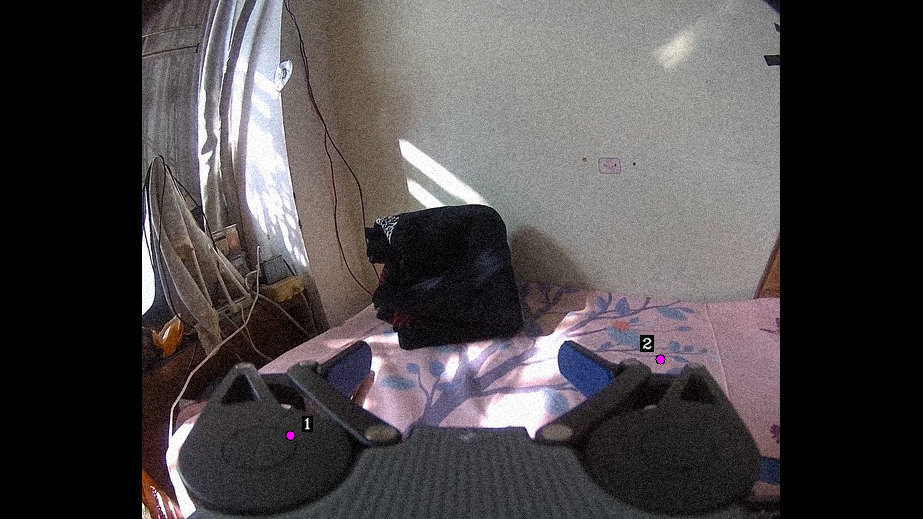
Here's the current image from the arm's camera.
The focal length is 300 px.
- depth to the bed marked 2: 288 millimetres.
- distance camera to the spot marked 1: 51 millimetres.
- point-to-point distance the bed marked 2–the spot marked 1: 364 millimetres.
